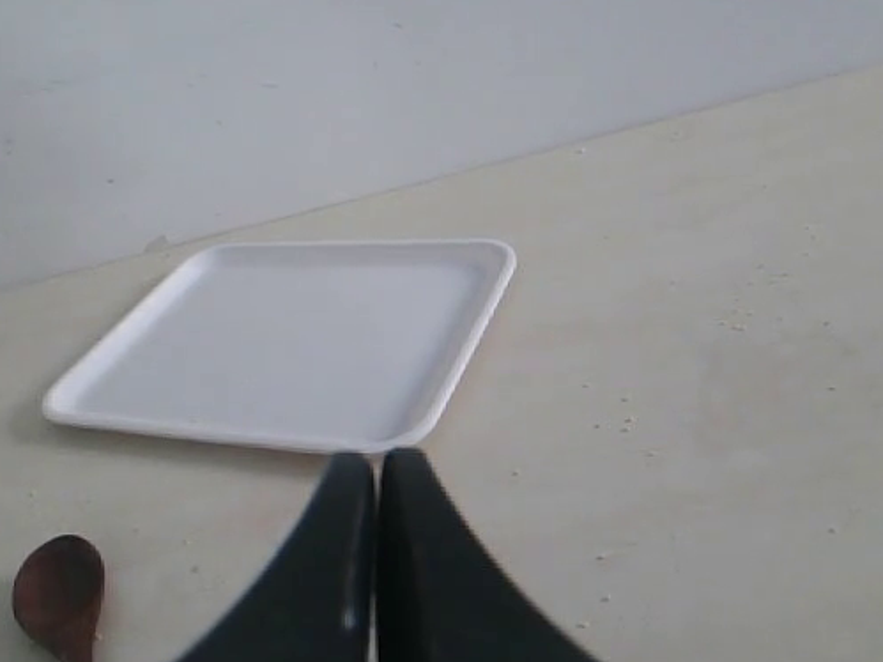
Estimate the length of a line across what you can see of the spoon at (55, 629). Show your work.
True span ≈ 3.3 cm
Edge pixels: (22, 629), (94, 629)
Span in the image = 94 − 22 = 72 px
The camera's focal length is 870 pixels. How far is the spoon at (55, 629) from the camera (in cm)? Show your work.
Distance = focal length × true span / span in the image = 870 × 3.3 / 72 = 39.9 cm
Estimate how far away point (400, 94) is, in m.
0.65
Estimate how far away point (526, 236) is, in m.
0.58
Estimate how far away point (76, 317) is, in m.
0.64
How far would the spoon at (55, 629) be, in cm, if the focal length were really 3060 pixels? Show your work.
Distance = focal length × true span / span in the image = 3060 × 3.3 / 72 = 140.2 cm
